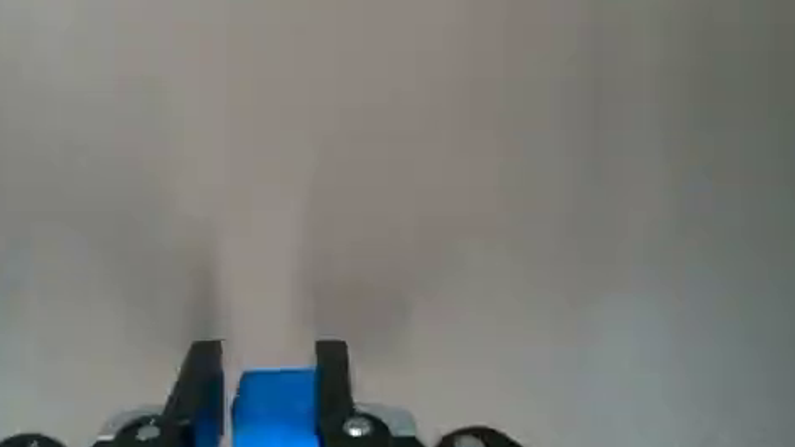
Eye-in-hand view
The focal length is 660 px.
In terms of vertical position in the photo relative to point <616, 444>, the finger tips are further up.
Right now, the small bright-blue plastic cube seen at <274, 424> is 0.018m from the gripper tips.
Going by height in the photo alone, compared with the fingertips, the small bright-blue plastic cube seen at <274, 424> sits lower.
